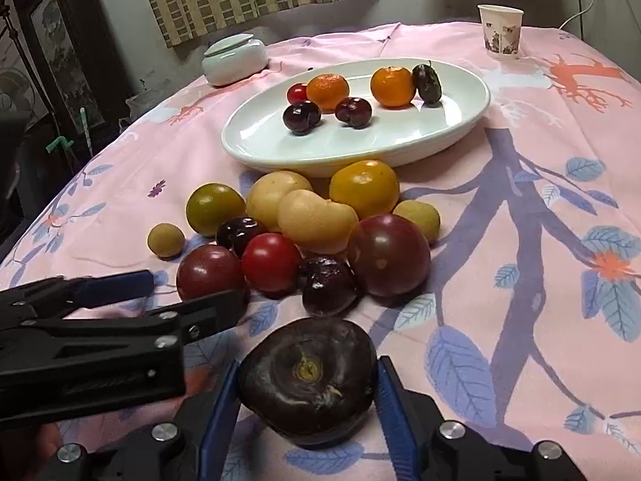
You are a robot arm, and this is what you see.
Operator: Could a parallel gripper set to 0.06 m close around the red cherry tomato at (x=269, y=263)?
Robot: yes
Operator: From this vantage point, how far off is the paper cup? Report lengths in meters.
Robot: roughly 0.329 m
